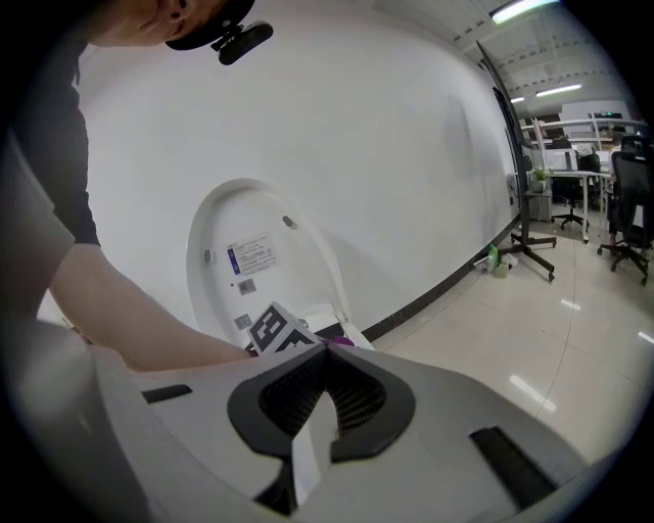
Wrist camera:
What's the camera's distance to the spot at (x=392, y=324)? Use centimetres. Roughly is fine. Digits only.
92

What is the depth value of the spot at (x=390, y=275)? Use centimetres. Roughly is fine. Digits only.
83

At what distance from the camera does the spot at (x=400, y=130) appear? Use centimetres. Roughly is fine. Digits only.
68

